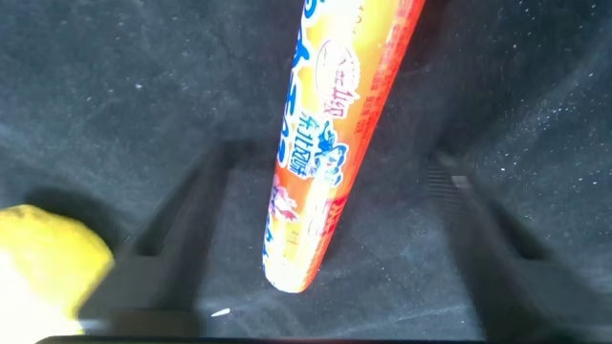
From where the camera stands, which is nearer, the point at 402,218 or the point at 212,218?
the point at 212,218

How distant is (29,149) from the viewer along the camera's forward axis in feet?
0.438

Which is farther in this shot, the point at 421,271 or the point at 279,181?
the point at 421,271

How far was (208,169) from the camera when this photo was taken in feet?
0.350

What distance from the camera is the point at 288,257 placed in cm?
13.0

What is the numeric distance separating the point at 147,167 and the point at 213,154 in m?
0.039

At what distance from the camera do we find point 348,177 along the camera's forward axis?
10.2cm

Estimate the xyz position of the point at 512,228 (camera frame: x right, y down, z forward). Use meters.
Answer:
(0.056, 0.014, 0.083)

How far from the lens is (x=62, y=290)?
0.468 ft

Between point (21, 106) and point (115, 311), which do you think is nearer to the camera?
point (115, 311)

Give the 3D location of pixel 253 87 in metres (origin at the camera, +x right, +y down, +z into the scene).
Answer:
(-0.017, -0.030, 0.104)

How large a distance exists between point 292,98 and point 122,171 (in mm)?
92

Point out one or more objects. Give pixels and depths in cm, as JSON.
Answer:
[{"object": "orange-red wrapped sausage", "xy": [335, 143], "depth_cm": 8.9}, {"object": "yellow lemon", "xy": [43, 258], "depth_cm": 14.1}]

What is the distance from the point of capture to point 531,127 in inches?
4.10

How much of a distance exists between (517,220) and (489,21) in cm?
5.6

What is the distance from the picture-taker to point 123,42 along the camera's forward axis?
99 mm

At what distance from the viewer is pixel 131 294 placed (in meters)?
0.067

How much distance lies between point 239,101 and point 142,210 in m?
0.085
